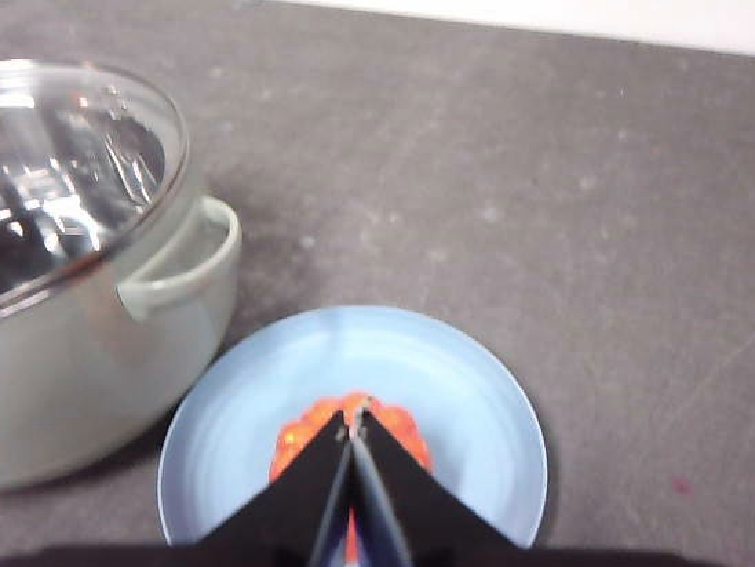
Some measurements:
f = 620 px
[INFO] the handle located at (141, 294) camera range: 0.283 meters
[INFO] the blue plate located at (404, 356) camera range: 0.386 meters
